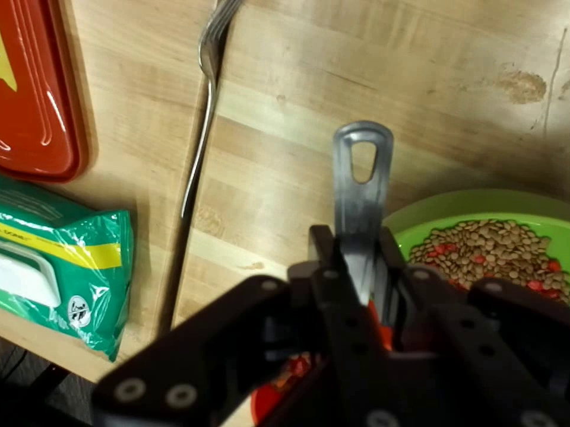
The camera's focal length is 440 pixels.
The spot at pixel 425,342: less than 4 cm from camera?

no

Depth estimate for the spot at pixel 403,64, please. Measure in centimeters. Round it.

~27 cm

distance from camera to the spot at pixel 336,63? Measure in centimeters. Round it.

~28 cm

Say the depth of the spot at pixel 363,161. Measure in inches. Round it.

~12 in

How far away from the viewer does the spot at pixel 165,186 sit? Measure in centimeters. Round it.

~36 cm

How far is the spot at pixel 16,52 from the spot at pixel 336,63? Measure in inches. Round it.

~10 in

